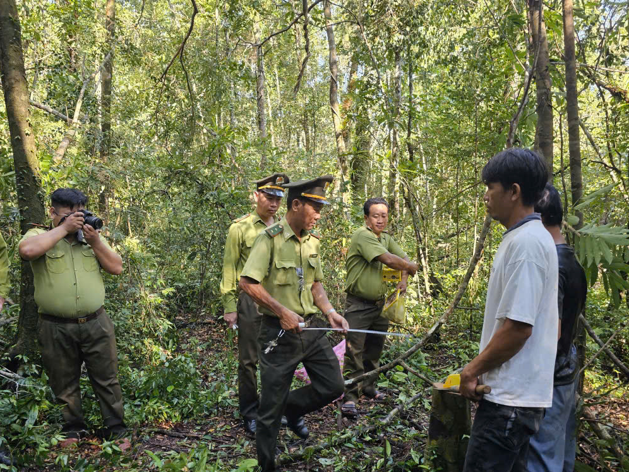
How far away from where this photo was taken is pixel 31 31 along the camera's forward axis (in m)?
8.38

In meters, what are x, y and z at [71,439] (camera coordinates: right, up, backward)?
(-1.94, -1.62, -3.72)

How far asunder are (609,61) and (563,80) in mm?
1687

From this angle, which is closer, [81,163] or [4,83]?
[4,83]

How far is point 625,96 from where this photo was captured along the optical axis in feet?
21.1

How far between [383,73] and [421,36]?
68 centimetres

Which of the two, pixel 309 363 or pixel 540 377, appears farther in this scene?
pixel 309 363

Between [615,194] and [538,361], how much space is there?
15.3 feet

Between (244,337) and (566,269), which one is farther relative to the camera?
(244,337)

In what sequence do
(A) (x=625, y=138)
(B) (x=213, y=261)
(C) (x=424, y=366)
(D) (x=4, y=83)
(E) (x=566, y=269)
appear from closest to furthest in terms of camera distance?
1. (E) (x=566, y=269)
2. (D) (x=4, y=83)
3. (C) (x=424, y=366)
4. (A) (x=625, y=138)
5. (B) (x=213, y=261)

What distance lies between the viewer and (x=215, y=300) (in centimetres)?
815

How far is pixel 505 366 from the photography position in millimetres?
2316

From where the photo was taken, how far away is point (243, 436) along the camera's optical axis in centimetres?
430

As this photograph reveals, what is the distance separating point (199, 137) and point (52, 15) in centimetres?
364

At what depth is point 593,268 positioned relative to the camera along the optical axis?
3.02m

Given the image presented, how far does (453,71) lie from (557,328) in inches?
250

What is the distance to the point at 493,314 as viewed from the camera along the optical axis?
2.40 metres

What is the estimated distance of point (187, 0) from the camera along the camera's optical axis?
13880 millimetres

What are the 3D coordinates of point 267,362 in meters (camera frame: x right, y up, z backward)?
(-0.33, -0.88, -3.35)

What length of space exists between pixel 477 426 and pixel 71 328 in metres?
3.00

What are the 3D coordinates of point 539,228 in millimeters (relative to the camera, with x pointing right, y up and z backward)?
(1031, 33, -2326)

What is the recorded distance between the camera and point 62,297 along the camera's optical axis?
3.64m

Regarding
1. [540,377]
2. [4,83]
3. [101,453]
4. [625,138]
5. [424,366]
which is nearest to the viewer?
[540,377]
